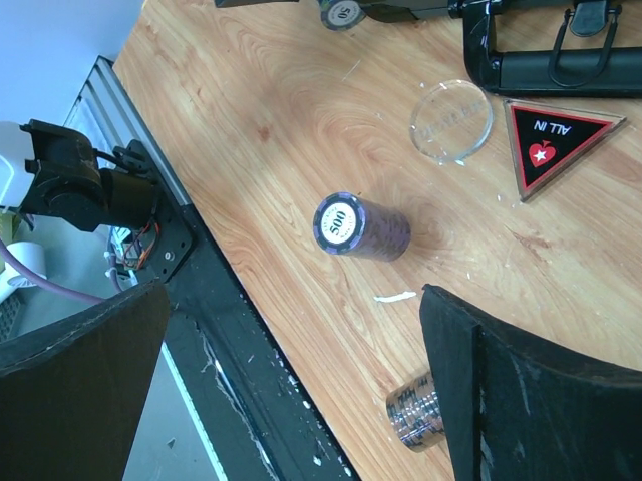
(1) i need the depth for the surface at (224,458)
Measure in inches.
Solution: 15.5 inches
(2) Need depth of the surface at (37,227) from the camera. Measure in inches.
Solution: 27.8 inches
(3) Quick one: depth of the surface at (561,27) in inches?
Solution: 9.8 inches
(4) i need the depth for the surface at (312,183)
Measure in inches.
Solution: 14.9 inches
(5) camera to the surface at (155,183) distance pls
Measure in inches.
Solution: 19.6 inches
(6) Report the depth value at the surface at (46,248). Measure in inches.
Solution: 26.6 inches
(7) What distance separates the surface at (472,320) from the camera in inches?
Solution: 4.1 inches
